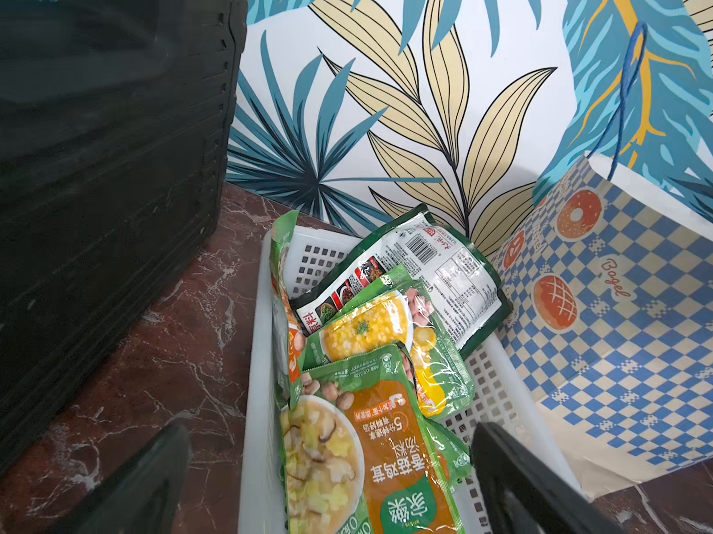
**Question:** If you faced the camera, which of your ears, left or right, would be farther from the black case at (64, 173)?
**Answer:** left

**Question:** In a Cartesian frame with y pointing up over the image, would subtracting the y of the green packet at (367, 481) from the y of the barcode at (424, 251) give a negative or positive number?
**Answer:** positive

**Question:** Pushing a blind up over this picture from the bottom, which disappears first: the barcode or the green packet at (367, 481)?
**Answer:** the green packet

